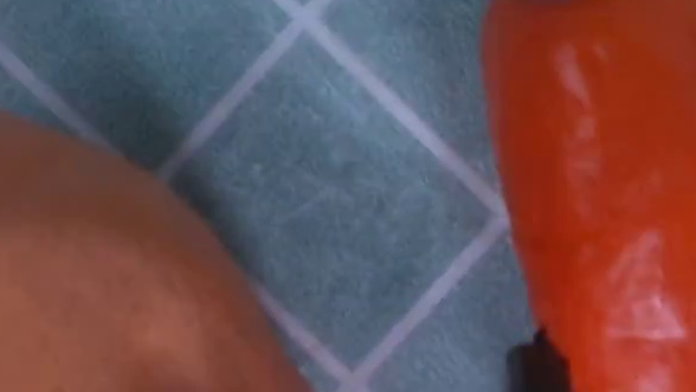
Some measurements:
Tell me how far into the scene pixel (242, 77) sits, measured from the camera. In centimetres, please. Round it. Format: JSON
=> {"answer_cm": 19}
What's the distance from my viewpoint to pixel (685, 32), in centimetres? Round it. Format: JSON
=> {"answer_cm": 15}
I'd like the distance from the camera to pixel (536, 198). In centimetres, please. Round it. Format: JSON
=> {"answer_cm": 16}
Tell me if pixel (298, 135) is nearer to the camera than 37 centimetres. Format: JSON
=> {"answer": true}
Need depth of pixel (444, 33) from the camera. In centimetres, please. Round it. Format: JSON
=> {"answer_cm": 19}
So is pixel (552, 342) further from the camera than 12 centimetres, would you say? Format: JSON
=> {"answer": true}
